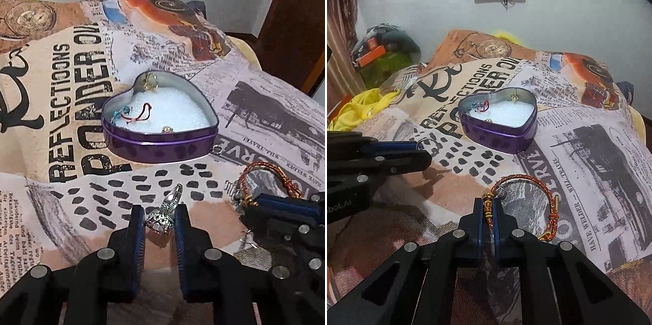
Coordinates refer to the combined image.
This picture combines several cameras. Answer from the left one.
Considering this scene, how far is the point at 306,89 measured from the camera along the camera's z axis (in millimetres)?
1021

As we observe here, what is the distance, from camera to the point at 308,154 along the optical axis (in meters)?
0.20

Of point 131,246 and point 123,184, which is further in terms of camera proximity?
point 123,184

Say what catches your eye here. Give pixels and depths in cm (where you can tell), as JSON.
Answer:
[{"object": "purple heart-shaped tin", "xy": [160, 144], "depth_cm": 17.6}, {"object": "bracelet", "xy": [268, 171]}, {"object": "brown door", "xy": [315, 4], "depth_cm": 110.5}, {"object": "silver ring", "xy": [162, 218]}]

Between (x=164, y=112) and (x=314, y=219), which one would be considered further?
(x=164, y=112)

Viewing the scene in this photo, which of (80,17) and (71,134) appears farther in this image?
(80,17)

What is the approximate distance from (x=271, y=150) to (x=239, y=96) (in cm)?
8.9

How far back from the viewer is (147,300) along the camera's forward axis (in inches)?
3.99

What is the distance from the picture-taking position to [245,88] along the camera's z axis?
26.9cm

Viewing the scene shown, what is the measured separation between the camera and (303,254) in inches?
3.69

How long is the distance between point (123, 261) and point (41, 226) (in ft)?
0.24

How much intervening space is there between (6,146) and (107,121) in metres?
0.09

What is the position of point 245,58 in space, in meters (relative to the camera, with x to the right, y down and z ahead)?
(0.155, -0.193, 0.362)

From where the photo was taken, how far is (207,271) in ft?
0.24

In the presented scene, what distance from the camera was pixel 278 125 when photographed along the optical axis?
0.755ft

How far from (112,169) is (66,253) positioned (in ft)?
0.27

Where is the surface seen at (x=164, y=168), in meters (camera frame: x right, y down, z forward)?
(0.002, 0.005, 0.188)

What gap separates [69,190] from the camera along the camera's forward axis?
0.504ft
